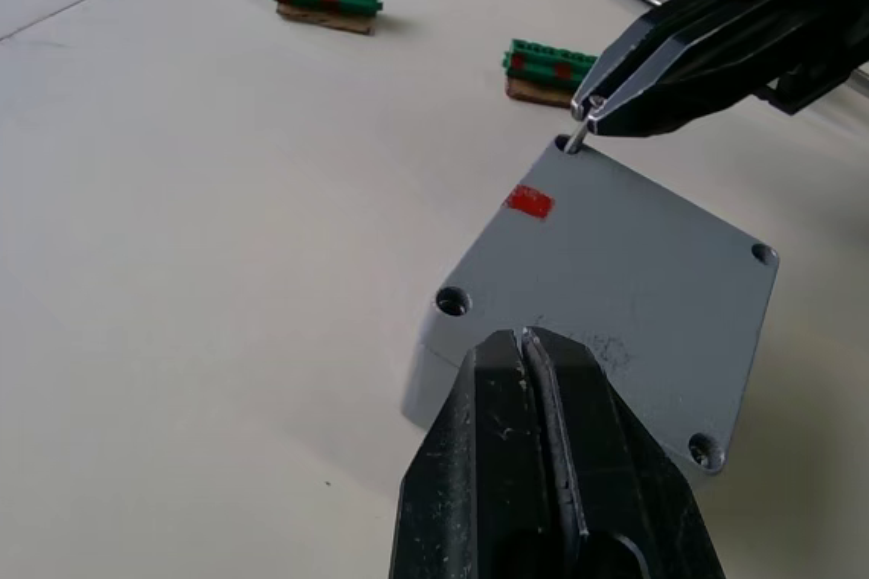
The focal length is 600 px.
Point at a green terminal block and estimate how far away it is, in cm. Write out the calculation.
Pixel: (546, 66)
Opposite edges: (544, 85), (552, 48)
Span in the image = √((552 − 544)² + (85 − 48)²) = 38 px
Actual span ≈ 1.7 cm
Distance from the camera = focal length × actual span / span in the image = 600 × 1.7 / 38 = 26.8 cm
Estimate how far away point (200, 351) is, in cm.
17.1
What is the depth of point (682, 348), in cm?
13.6
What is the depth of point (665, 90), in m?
0.154
